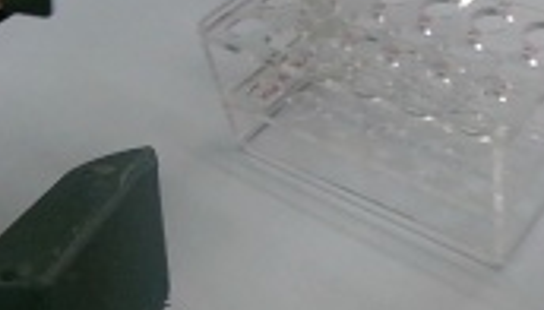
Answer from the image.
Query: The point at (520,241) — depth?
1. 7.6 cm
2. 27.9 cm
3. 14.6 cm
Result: 2
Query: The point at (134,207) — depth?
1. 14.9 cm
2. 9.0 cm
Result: 2
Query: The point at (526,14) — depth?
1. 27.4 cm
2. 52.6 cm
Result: 1
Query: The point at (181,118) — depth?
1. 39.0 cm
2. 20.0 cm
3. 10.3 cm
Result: 1
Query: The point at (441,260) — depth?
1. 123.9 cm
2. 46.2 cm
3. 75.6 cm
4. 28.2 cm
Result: 4
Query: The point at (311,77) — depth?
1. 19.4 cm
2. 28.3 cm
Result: 2
